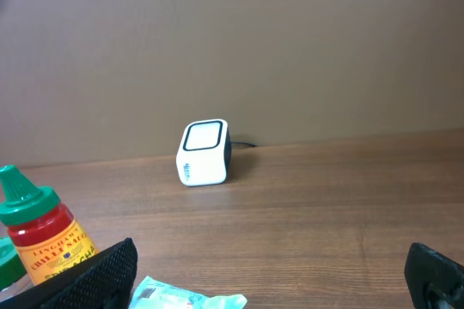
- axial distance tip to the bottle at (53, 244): 108 mm
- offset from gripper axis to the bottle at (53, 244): 185 mm to the left, then 96 mm down
